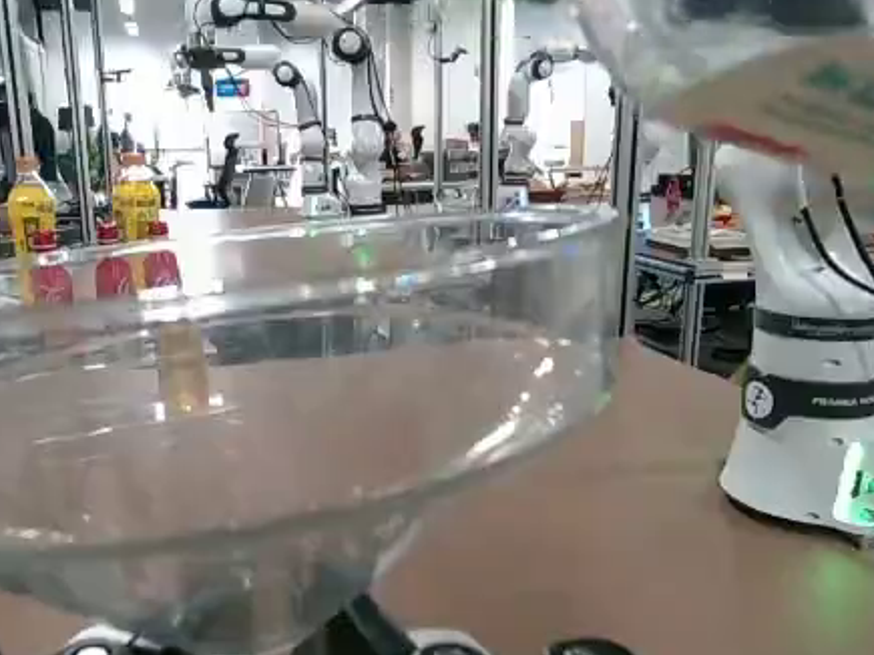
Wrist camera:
| lens-to-funnel seen at x=197, y=426 distance | 0.09 metres |
| left-right and up-down from the gripper axis to the funnel seen at x=197, y=426 | Left: 0.01 metres, up: 0.05 metres |
